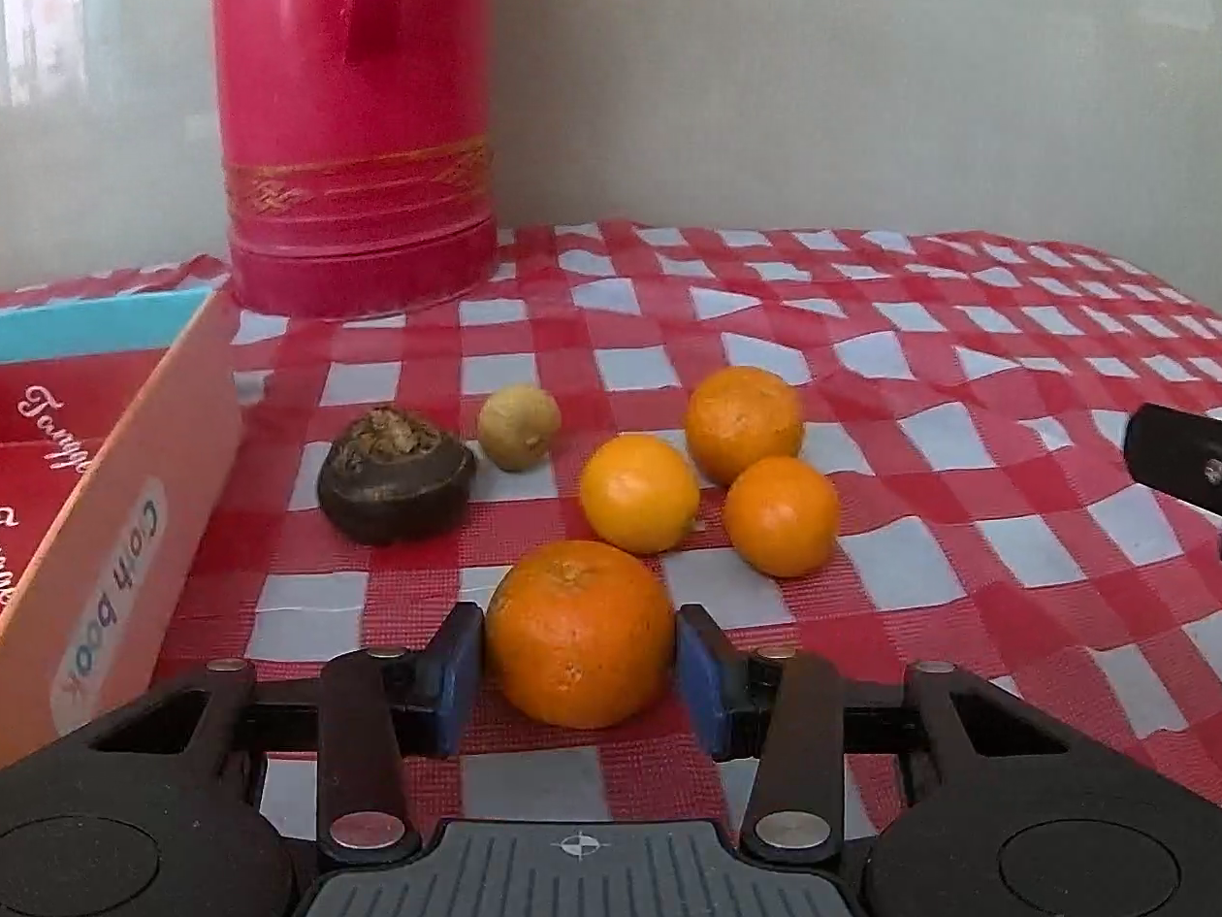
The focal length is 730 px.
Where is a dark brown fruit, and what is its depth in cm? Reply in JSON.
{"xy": [395, 478], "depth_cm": 19.6}
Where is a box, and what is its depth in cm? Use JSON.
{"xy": [12, 478], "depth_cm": 21.2}
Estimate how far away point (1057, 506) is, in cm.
22.0
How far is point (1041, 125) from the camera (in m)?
0.468
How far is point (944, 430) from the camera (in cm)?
25.8
